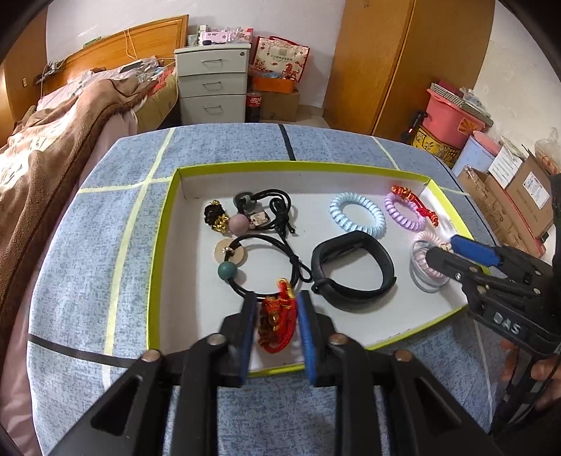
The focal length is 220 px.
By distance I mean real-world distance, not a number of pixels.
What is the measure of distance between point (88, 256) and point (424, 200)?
358 mm

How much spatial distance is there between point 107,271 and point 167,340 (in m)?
0.080

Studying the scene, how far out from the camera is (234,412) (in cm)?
8.7

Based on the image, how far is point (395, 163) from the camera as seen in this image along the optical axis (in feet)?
0.911

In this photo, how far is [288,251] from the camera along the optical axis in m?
0.153

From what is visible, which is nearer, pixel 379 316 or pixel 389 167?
pixel 379 316

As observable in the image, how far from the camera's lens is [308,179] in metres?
0.194

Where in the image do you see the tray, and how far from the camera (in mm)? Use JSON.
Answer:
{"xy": [179, 266], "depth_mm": 138}

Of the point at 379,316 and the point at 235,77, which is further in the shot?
the point at 235,77

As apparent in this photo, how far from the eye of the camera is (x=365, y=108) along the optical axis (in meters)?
0.952

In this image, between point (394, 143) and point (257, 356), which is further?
point (394, 143)

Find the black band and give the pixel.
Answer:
[353, 270]

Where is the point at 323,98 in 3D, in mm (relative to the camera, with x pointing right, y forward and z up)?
(347, 1519, 1048)

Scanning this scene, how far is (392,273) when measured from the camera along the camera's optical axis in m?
0.143

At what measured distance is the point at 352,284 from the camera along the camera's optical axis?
14.9 centimetres

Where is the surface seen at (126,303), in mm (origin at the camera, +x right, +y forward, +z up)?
(-104, 115, -50)

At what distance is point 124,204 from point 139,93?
0.912 m

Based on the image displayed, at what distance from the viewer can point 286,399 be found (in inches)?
3.79

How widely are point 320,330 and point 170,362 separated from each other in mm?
63
